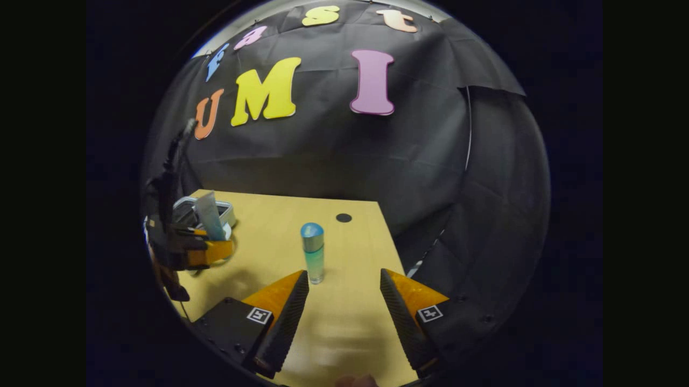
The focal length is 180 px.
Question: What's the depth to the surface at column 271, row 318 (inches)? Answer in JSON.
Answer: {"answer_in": 2.8}

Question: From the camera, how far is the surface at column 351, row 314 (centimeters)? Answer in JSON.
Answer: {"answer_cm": 29.7}

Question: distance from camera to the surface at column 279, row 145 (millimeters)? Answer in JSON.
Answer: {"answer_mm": 646}

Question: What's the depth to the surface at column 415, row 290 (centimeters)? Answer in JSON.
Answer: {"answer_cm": 10.4}

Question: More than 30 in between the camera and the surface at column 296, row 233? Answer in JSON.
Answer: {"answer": false}

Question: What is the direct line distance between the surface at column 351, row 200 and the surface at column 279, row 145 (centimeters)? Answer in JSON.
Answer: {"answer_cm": 40.7}

